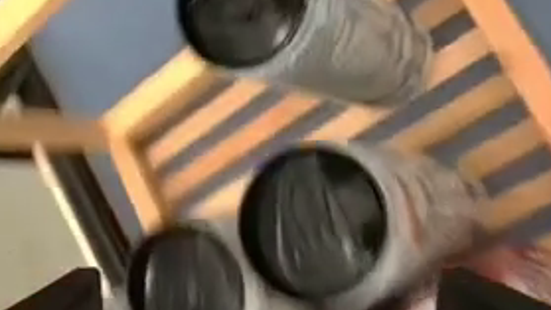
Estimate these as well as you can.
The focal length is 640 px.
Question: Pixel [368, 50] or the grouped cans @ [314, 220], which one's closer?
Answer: It's the grouped cans @ [314, 220].

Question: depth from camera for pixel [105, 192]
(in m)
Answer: Depth: 0.456 meters.

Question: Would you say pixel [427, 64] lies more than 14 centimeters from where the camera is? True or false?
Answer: true

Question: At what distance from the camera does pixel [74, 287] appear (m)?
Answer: 0.094 meters or so.

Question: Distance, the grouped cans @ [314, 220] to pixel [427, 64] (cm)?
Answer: It's about 16.3 centimeters.

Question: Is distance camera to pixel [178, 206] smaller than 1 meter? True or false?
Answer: true

